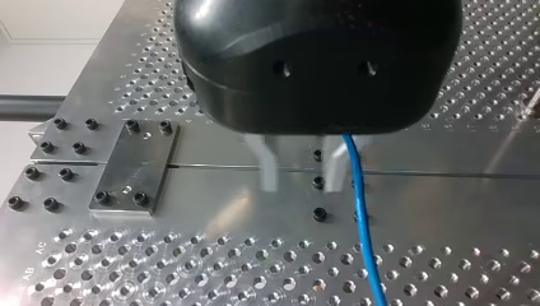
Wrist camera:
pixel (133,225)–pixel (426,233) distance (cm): 21.9
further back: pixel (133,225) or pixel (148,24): pixel (148,24)
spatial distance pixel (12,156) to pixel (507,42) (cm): 143.9
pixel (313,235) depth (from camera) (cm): 28.6
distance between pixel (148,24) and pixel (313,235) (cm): 34.6
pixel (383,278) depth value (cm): 26.4
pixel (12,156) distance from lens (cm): 130.3
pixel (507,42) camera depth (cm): 43.2
